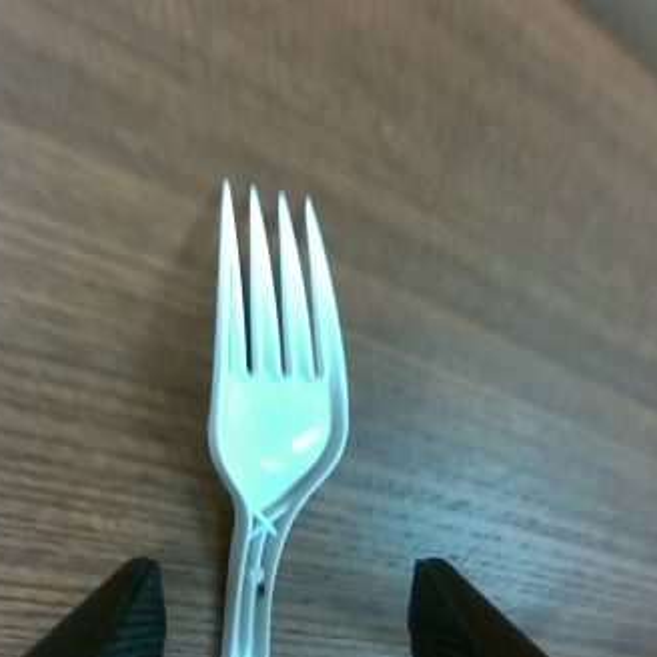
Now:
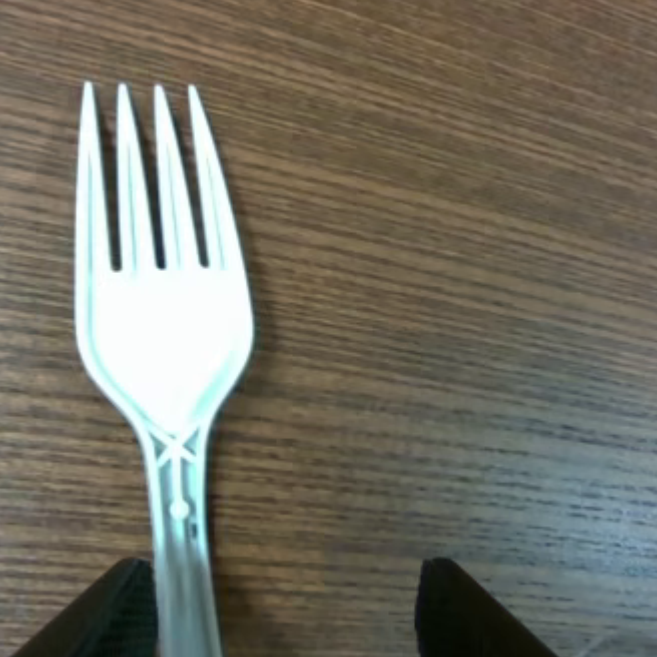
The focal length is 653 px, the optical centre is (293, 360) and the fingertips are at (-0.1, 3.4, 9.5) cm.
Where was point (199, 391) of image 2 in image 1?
[294, 478]
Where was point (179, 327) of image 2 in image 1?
[285, 424]
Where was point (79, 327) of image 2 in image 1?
[211, 415]
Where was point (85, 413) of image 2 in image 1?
[184, 483]
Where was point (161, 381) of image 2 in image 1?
[264, 466]
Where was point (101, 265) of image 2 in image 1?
[237, 365]
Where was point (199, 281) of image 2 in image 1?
[313, 390]
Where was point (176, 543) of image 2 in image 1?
[248, 602]
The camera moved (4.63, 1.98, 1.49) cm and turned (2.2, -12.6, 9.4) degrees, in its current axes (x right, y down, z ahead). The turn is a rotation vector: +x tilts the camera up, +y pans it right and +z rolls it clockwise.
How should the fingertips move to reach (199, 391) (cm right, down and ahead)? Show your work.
Match in image 1: (294, 478)
Lens distortion: small
With the camera's turn undone = (294, 478) rotated by (-2.2, 12.6, -9.4) degrees = (462, 494)
Shift in x = 462 - 199 = 263 px
Pixels from centre = 462 - 293 = 169 px
Depth = (focal length · move right - pixels from centre · move ahead) / shift = (653 · 4.63 - 169 · 1.49) / 263 = (3023.39 - 251.81) / 263 = 2771.58 / 263 = 10.5 cm
Right of the camera = (x - centre x) · depth / focal length = (199 - 293) · 10.5 / 653 = -1.5 cm
Down from the camera = (y - centre y) · depth / focal length = (391 - 360) · 10.5 / 653 = 0.5 cm
Offset = (right, down, depth) - fingertips = (-1.5, 0.5, 10.5) - (-0.1, 3.4, 9.5) = (-1.4, -2.9, 1.0) cm
Would the fingertips close on that exact spot? no
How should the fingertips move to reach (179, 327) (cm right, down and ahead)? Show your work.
Match in image 1: (285, 424)
Lens distortion: small
With the camera's turn undone = (285, 424) rotated by (-2.2, 12.6, -9.4) degrees = (443, 440)
Shift in x = 443 - 179 = 264 px
Pixels from centre = 443 - 293 = 150 px
Depth = (focal length · move right - pixels from centre · move ahead) / shift = (653 · 4.63 - 150 · 1.49) / 264 = (3023.39 - 223.5) / 264 = 2799.89 / 264 = 10.6 cm
Right of the camera = (x - centre x) · depth / focal length = (179 - 293) · 10.6 / 653 = -1.9 cm
Down from the camera = (y - centre y) · depth / focal length = (327 - 360) · 10.6 / 653 = -0.5 cm
Offset = (right, down, depth) - fingertips = (-1.9, -0.5, 10.6) - (-0.1, 3.4, 9.5) = (-1.8, -3.9, 1.1) cm
Would the fingertips close on that exact spot? no
